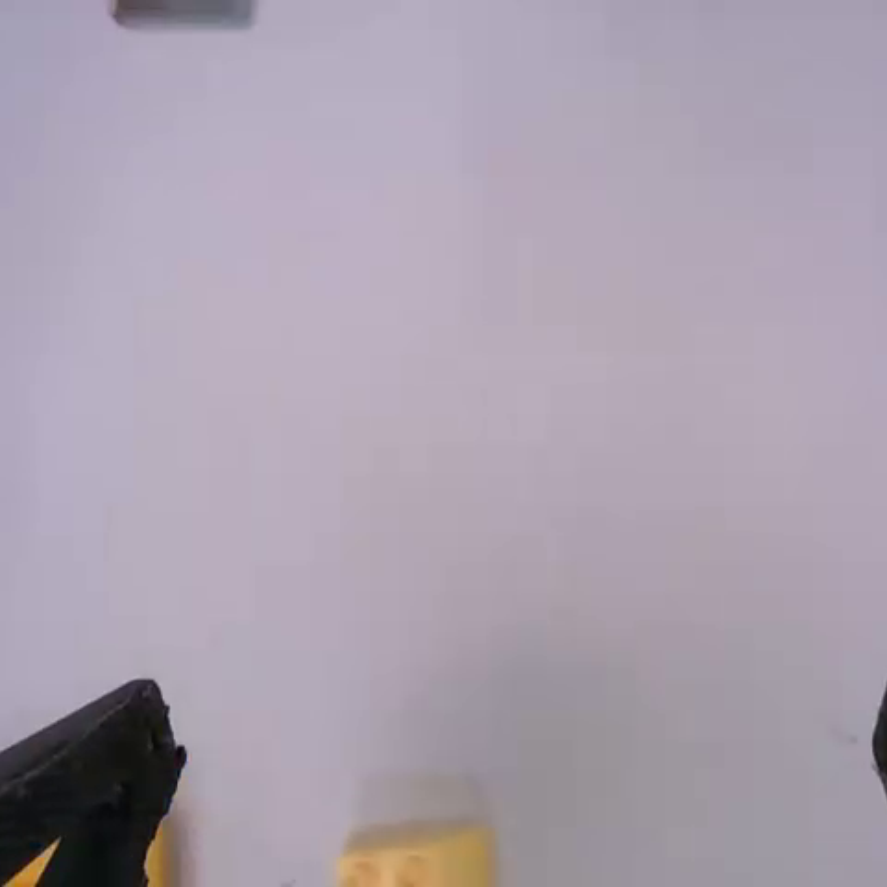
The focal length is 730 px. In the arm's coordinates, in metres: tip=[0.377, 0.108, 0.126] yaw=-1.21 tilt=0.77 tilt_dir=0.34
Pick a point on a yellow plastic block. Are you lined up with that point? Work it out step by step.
Yellow plastic block: pixel (420, 854)
Where the gripper would land if lowered vertically: (516, 699)
Error right in the image ≈ -0.030 m
Error up in the image ≈ -0.045 m
Image right, in the arm's axes = (cos(yaw), sin(yaw)) = (cos(-1.21), sin(-1.21)) = (0.353, -0.936)
Image up, in the arm's axes = (-sin(yaw), cos(yaw)) = (0.936, 0.353)
Move = error right · image right + error up · image up = -0.030 · (0.353, -0.936) + (-0.045) · (0.936, 0.353) = (-0.053, 0.012) m
Target = tip + move = (0.377, 0.108) + (-0.053, 0.012) = (0.324, 0.120) m
Length of the move = √((-0.053)² + 0.012²) = 0.054 m
Lined up (within 0.02 m)? 0.054 ≥ 0.02, so no
